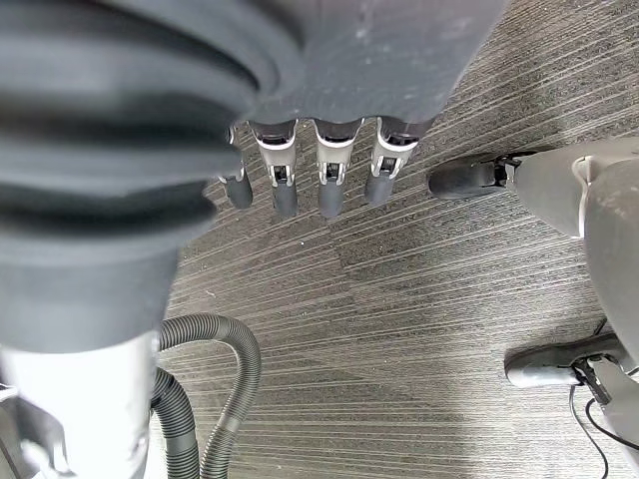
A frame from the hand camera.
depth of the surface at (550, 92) 44 cm
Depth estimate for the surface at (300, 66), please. 6 cm
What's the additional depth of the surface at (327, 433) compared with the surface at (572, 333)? 29 cm
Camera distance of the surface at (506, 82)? 46 cm
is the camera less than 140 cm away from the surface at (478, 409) yes
